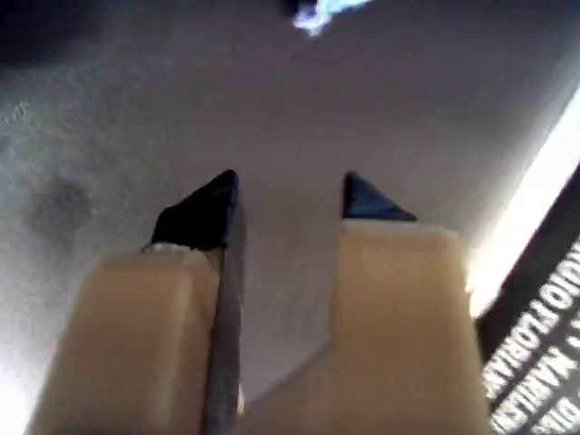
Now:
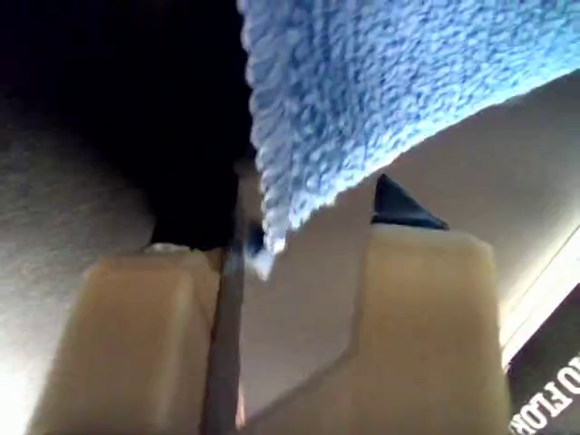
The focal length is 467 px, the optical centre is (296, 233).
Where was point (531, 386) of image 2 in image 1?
[519, 308]
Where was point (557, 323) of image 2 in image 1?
[538, 245]
